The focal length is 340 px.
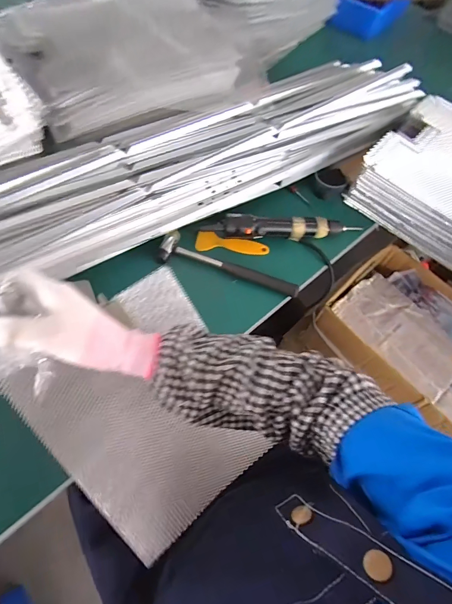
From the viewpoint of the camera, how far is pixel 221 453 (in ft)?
1.757

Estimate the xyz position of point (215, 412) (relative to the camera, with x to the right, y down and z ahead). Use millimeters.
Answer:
(-12, 123, 379)

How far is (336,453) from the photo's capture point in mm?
302

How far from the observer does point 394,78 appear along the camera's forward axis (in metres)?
0.657

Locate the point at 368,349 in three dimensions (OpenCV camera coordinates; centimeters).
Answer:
(27.5, 9.3, 65.4)

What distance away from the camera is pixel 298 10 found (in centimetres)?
80.2

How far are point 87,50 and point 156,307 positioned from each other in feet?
1.484

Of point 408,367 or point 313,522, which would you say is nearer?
point 313,522

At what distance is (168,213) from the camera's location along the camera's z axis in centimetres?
54.3

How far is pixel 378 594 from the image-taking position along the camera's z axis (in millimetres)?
191

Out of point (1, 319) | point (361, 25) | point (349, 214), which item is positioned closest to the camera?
point (1, 319)

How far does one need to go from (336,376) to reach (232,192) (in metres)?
0.372

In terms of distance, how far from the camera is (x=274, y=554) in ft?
0.961

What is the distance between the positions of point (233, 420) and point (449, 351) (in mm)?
581

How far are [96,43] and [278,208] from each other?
42.0cm

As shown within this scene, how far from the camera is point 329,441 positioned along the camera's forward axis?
1.019 ft

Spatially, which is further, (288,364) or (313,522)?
(288,364)

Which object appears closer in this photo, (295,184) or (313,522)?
(313,522)

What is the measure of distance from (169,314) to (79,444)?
0.678 feet

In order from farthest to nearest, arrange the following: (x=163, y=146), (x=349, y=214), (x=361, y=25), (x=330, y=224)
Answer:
(x=361, y=25) → (x=349, y=214) → (x=330, y=224) → (x=163, y=146)

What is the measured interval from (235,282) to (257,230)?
9.9 centimetres

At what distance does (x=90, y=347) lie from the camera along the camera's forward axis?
0.319 meters

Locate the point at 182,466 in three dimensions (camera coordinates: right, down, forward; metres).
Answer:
(-0.067, 0.252, 0.519)
